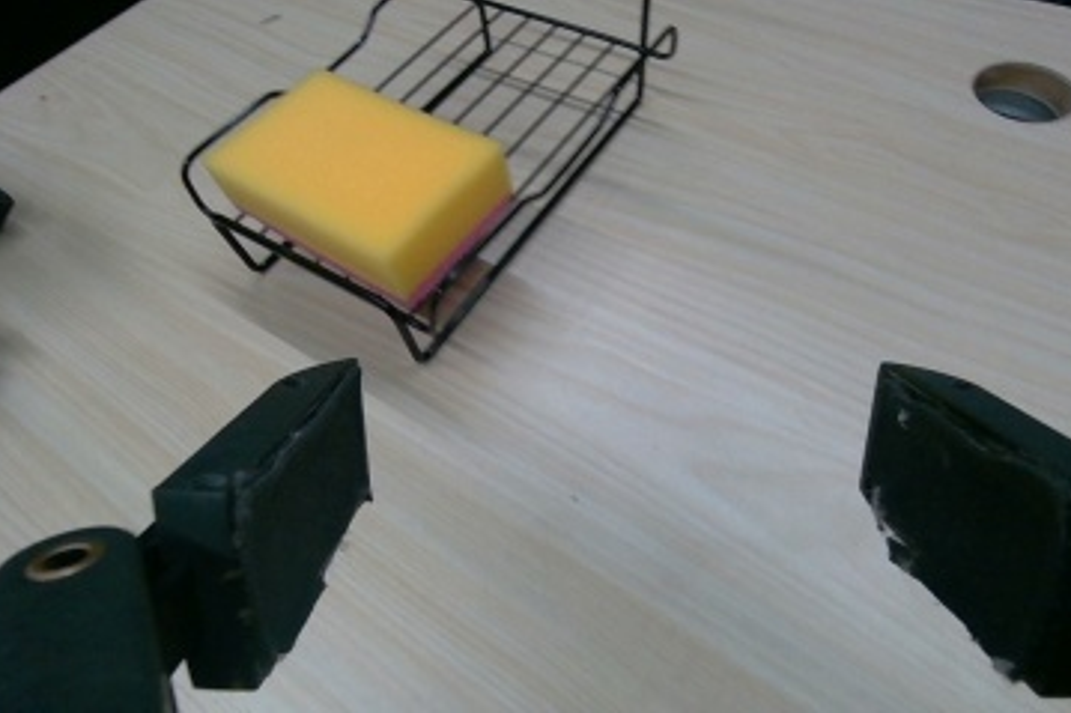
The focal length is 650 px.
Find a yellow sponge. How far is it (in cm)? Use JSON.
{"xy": [359, 174], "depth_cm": 24.5}
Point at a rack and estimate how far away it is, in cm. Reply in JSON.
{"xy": [520, 76], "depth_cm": 37.5}
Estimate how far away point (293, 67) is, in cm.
40.4
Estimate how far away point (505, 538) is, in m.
0.237
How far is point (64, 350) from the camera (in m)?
0.303
